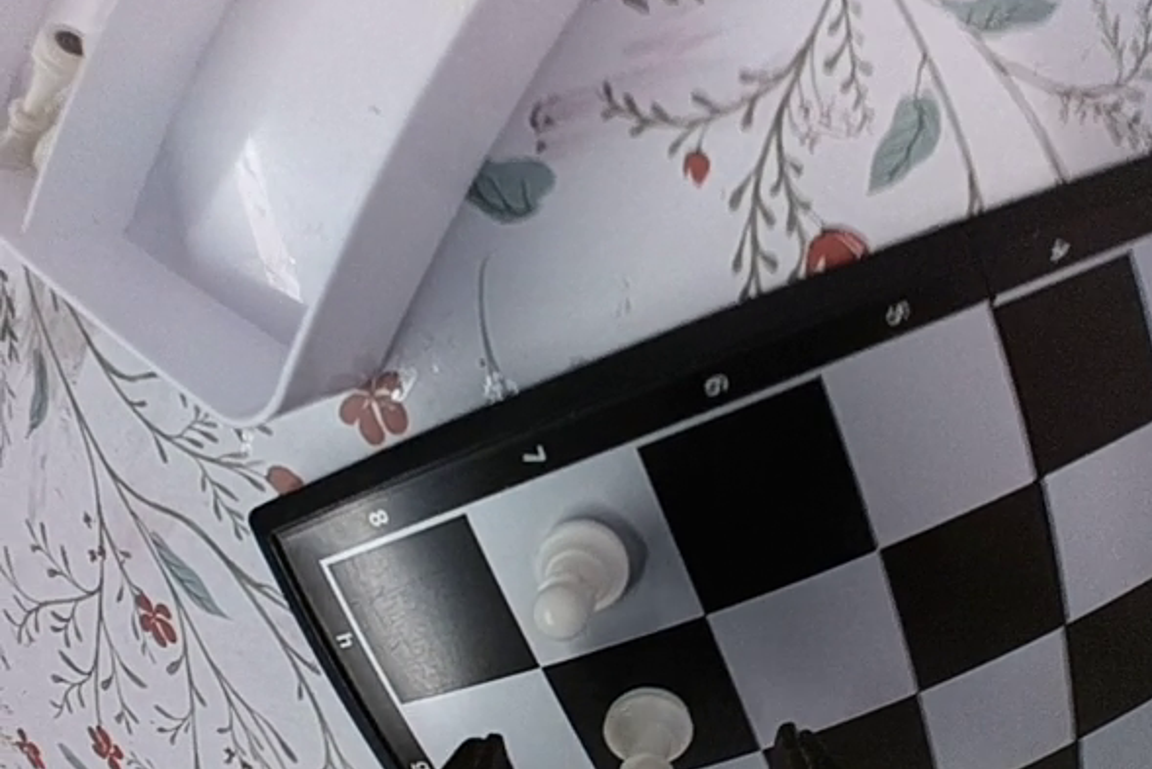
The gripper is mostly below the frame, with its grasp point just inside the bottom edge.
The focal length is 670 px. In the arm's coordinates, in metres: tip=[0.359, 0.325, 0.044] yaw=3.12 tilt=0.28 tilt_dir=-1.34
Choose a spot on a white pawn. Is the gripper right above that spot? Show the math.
White pawn: pixel (650, 730)
Going straight down, the gripper lands at: (643, 715)
Offset right in the image ≈ 0.001 m
Offset up in the image ≈ -0.003 m
Image right, in the arm's axes = (cos(yaw), sin(yaw)) = (cos(3.12), sin(3.12)) = (-1.000, 0.022)
Image up, in the arm's axes = (-sin(yaw), cos(yaw)) = (-0.022, -1.000)
Move = offset right × image right + offset up × image up = 0.001 × (-1.000, 0.022) + (-0.003) × (-0.022, -1.000) = (-0.001, 0.003) m
New position = tip + move = (0.359, 0.325) + (-0.001, 0.003) = (0.358, 0.328) m
Length of the move = √((-0.001)² + 0.003²) = 0.003 m
Lined up (within 0.02 m)? 0.003 < 0.02, so yes
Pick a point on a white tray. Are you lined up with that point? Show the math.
White tray: pixel (280, 124)
Going straight down, the gripper lands at: (643, 715)
Offset right in the image ≈ -0.073 m
Offset up in the image ≈ 0.111 m
Image right, in the arm's axes = (cos(yaw), sin(yaw)) = (cos(3.12), sin(3.12)) = (-1.000, 0.022)
Image up, in the arm's axes = (-sin(yaw), cos(yaw)) = (-0.022, -1.000)
Move = offset right × image right + offset up × image up = -0.073 × (-1.000, 0.022) + 0.111 × (-0.022, -1.000) = (0.071, -0.113) m
New position = tip + move = (0.359, 0.325) + (0.071, -0.113) = (0.430, 0.212) m
Length of the move = √(0.071² + (-0.113)²) = 0.133 m
Lined up (within 0.02 m)? 0.133 ≥ 0.02, so no
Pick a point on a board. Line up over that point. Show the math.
Board: pixel (928, 492)
Going straight down, the gripper lands at: (643, 715)
Offset right in the image ≈ 0.048 m
Offset up in the image ≈ 0.037 m
Image right, in the arm's axes = (cos(yaw), sin(yaw)) = (cos(3.12), sin(3.12)) = (-1.000, 0.022)
Image up, in the arm's axes = (-sin(yaw), cos(yaw)) = (-0.022, -1.000)
Move = offset right × image right + offset up × image up = 0.048 × (-1.000, 0.022) + 0.037 × (-0.022, -1.000) = (-0.049, -0.036) m
New position = tip + move = (0.359, 0.325) + (-0.049, -0.036) = (0.310, 0.289) m
Length of the move = √((-0.049)² + (-0.036)²) = 0.061 m
Lined up already (within 0.02 m)? 0.061 ≥ 0.02, so no
